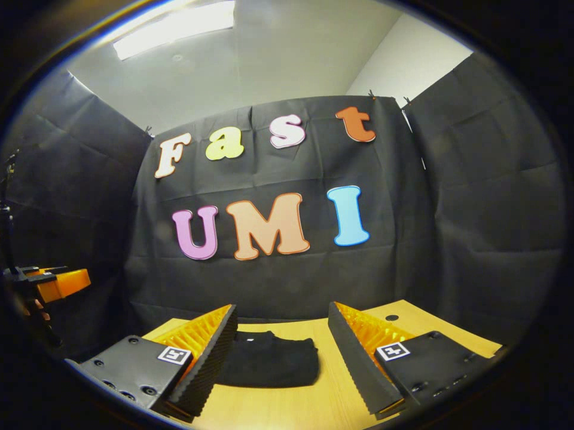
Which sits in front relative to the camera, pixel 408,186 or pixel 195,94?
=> pixel 408,186
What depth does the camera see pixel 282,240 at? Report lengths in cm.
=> roughly 90.0 centimeters
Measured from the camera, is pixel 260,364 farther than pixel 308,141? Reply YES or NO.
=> NO
